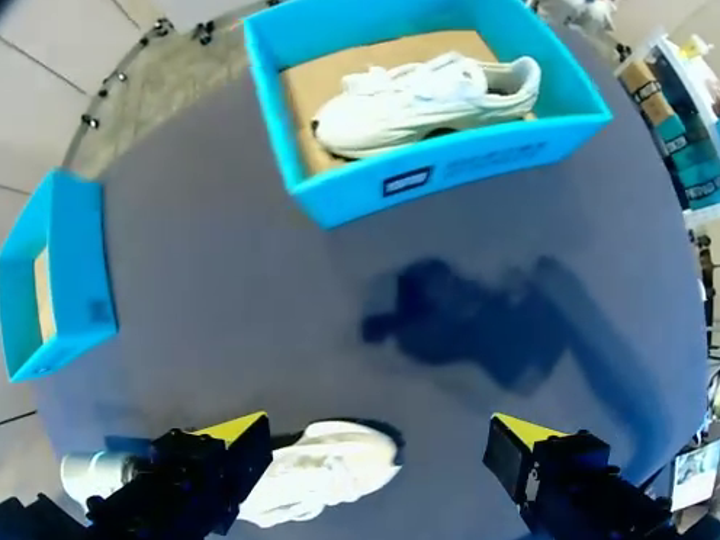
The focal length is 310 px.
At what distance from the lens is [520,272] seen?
36.4 cm

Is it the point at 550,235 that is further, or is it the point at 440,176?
the point at 550,235

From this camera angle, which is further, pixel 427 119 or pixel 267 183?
pixel 267 183

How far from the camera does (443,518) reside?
331 millimetres

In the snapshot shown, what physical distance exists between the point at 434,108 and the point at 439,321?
0.839 feet

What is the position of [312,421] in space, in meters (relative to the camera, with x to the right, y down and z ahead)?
(-0.065, 0.198, 0.364)

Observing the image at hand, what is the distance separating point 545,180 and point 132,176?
68.9 centimetres

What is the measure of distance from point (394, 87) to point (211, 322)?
0.381 m

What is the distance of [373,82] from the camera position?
0.306 metres

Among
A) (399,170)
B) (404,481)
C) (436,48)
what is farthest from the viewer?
(436,48)

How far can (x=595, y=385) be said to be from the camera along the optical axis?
335 mm

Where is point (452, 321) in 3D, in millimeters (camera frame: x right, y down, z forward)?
(115, 63, 365)

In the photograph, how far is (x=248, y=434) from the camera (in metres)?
0.089

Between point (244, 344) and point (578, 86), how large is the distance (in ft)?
1.825

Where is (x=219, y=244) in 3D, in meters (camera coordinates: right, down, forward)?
(-0.198, -0.040, 0.400)

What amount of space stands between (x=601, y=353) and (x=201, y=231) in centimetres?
62.4

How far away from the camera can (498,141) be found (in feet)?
0.867

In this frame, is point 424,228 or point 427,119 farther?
point 424,228

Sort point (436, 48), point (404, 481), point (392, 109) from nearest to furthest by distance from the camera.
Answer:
1. point (392, 109)
2. point (404, 481)
3. point (436, 48)

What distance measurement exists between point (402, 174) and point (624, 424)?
0.531 metres

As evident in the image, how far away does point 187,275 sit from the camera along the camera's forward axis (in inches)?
15.77

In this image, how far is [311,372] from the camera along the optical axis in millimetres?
372

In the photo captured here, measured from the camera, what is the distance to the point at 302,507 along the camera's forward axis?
266 mm
